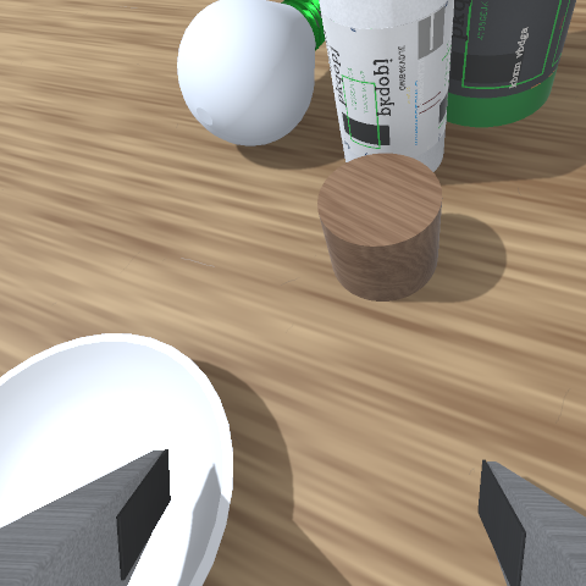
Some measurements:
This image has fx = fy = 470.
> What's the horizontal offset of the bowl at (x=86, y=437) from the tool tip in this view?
8.0 cm left
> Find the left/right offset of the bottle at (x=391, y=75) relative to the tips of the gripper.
2.0 cm right
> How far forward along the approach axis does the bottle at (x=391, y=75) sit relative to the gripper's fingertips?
4.9 cm
